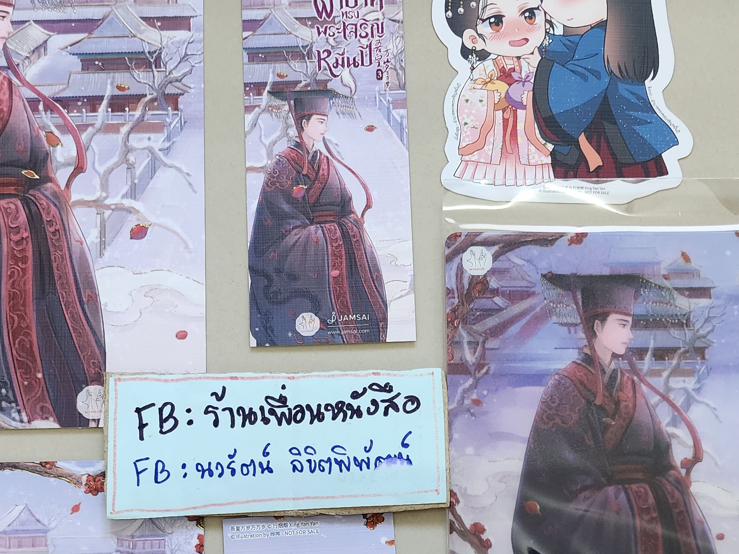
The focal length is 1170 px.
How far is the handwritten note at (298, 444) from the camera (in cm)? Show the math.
Endpoints: (106, 446), (446, 439)
Real size ≈ 9.1 cm
Apparent size = √((446 − 106)² + (446 − 439)²) = 340 px
Depth = focal length × real size ÷ apparent size = 1170 × 9.1 ÷ 340 = 31.3 cm
